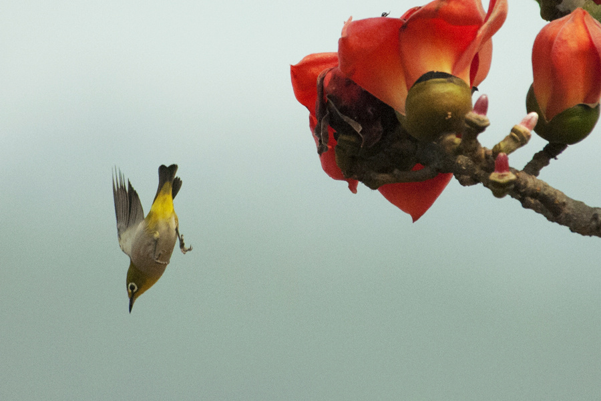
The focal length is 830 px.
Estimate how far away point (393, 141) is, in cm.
27.7
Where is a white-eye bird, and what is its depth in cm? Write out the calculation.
Location: (147, 230)
Endpoints: (130, 311), (161, 166)
Apparent size = √((161 − 130)² + (311 − 166)²) = 148 px
Actual size ≈ 9.3 cm
Depth = focal length × actual size / apparent size = 830 × 9.3 / 148 = 52.2 cm
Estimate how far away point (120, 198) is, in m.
0.519
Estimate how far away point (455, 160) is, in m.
0.262
